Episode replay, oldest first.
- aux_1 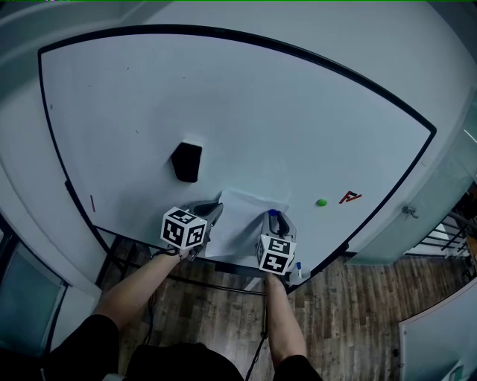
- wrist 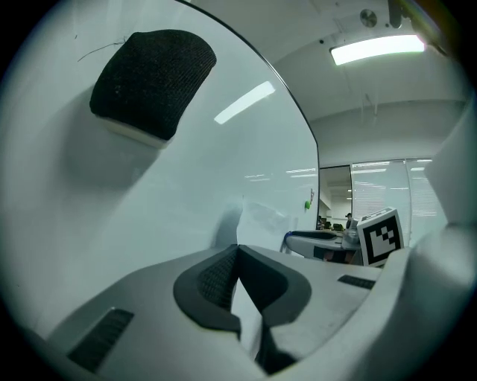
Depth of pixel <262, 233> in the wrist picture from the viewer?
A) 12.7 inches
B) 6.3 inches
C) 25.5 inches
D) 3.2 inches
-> B
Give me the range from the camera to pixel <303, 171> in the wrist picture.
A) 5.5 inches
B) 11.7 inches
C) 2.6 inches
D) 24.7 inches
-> B
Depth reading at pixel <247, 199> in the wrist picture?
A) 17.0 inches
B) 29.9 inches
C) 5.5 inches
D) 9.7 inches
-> C
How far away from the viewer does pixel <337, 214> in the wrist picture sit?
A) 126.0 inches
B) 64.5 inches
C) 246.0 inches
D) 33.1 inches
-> A
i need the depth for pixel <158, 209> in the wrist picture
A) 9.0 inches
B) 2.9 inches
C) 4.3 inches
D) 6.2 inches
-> B
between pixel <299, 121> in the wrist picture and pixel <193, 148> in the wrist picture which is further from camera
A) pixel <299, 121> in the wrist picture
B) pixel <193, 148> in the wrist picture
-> A
